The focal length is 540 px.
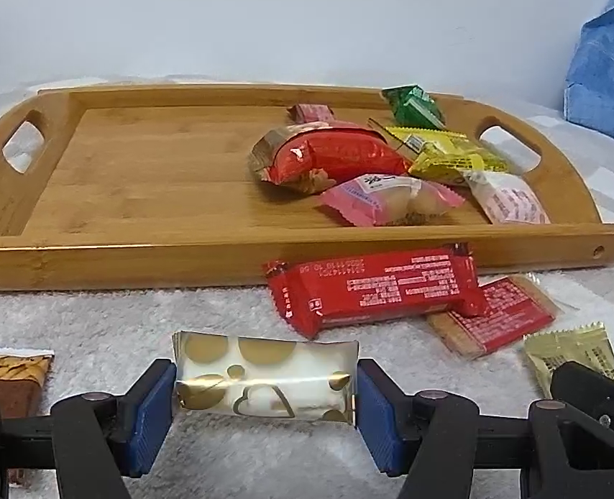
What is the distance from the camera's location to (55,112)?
353 mm

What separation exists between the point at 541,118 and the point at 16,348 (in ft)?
2.050

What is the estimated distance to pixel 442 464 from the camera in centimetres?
7.9

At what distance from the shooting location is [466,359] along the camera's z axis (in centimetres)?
21.6

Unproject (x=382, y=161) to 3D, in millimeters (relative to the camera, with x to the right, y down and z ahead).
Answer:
(42, -49, 295)

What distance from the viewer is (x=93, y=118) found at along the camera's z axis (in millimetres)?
389

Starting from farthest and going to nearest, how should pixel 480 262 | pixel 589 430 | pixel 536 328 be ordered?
pixel 480 262 → pixel 536 328 → pixel 589 430

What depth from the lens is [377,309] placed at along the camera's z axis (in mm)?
216

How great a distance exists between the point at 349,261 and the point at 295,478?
0.305ft

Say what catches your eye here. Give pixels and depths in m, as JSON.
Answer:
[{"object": "red-labelled cracker pack", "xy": [492, 321], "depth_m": 0.227}, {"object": "bamboo tray", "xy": [96, 256], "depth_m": 0.211}, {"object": "red bag", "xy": [327, 151], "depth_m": 0.287}, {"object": "red bar", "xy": [370, 292], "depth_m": 0.217}]

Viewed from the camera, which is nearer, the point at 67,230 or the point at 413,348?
the point at 413,348

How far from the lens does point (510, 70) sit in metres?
0.729

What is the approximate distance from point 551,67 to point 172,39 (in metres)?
0.561

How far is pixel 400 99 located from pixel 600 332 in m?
0.255

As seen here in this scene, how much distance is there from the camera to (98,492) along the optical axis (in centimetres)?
6.7

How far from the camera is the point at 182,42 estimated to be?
0.631 metres

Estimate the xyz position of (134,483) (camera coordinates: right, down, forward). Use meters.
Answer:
(-0.054, 0.076, 0.155)

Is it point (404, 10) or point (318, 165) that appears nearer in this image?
point (318, 165)
